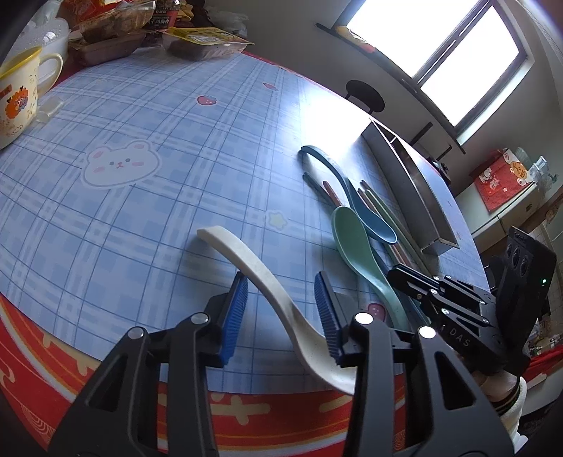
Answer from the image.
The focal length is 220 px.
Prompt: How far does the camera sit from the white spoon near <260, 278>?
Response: The depth is 11.2 cm.

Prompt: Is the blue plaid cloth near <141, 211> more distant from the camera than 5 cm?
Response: yes

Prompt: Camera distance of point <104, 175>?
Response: It's roughly 11.7 cm from the lens.

